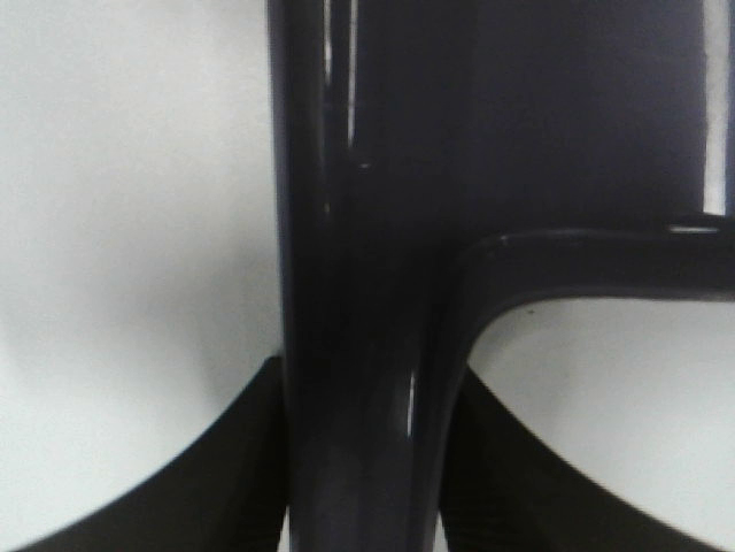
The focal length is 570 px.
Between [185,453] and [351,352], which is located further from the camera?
[351,352]

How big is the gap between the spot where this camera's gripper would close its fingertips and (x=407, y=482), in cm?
2.7

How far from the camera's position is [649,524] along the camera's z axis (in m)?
0.066

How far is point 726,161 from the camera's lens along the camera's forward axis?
108 mm

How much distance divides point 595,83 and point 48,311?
116 millimetres

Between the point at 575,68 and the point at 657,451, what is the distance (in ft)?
0.307

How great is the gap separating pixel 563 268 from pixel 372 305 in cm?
3.9

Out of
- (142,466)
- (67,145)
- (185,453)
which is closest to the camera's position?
(185,453)

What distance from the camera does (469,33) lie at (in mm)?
97

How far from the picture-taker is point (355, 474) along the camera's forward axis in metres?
0.131

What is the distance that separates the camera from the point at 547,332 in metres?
0.122

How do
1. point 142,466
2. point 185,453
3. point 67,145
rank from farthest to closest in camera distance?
1. point 142,466
2. point 67,145
3. point 185,453

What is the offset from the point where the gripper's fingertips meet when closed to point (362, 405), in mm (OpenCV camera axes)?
(-1, 2, 4)

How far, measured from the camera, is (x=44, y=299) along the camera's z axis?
0.117 meters

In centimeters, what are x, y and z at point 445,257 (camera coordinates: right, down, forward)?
(1.6, 0.1, 11.3)

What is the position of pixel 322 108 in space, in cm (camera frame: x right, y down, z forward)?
(-0.8, -2.5, 10.1)

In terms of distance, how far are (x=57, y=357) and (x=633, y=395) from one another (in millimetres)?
127

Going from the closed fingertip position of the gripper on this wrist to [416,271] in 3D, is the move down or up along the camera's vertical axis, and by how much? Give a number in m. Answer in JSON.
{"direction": "up", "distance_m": 0.027}

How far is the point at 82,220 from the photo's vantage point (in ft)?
0.362

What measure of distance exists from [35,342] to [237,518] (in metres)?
0.079

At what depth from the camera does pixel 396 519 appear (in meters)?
0.137

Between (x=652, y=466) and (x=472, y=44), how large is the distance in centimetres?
10.9

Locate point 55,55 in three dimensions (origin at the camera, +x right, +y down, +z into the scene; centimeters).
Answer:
(-5.3, -3.3, 9.8)

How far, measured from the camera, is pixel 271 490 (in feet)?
0.305

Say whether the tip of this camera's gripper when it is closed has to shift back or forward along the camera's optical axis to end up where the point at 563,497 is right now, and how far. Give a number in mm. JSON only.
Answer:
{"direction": "back", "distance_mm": 49}
